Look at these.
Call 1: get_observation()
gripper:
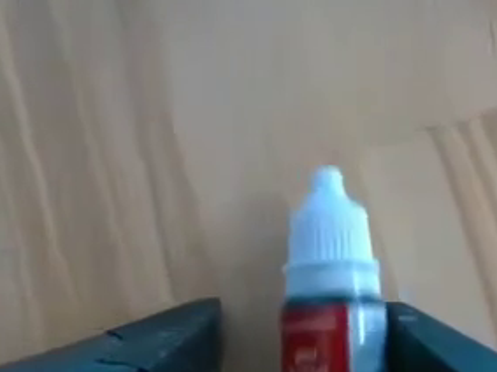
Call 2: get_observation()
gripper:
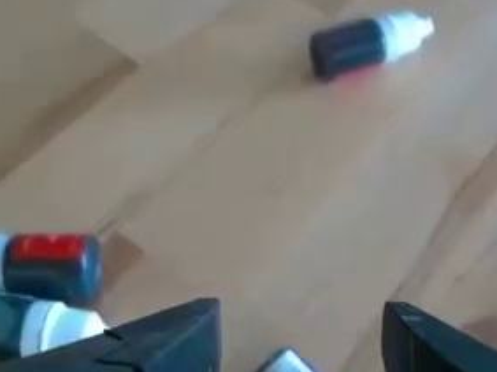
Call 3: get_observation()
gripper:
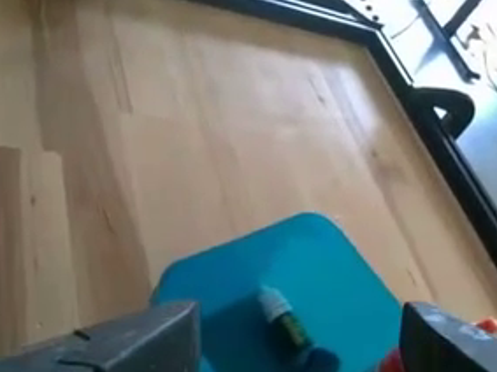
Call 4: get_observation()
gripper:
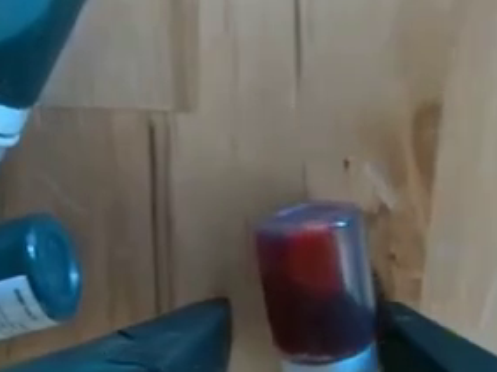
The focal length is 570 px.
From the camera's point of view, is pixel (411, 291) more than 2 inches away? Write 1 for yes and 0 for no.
1
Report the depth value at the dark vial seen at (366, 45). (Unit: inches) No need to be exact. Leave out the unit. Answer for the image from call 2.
8
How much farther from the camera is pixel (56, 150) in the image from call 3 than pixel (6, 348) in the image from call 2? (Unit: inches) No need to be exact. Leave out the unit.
9
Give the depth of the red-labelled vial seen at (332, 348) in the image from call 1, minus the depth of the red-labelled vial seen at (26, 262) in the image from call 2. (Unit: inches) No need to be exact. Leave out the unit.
-3
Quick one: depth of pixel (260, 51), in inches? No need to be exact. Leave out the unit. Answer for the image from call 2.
9
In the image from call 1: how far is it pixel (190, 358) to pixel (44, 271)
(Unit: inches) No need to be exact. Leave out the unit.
2
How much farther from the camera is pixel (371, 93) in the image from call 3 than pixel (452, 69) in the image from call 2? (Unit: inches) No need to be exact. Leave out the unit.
15
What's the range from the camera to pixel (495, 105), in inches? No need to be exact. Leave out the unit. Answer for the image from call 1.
5
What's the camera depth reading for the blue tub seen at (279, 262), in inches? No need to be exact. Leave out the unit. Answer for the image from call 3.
13
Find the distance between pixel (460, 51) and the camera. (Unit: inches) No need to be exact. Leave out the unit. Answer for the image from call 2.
9
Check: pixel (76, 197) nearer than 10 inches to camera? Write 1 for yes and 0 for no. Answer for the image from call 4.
1
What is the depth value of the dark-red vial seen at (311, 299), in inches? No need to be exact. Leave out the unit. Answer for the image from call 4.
3
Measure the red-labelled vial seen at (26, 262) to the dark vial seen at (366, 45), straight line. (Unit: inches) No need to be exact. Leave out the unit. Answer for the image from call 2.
5
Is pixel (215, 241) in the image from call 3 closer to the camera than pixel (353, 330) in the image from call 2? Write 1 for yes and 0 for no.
0
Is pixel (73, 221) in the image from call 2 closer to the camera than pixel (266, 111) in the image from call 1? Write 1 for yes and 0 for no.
0
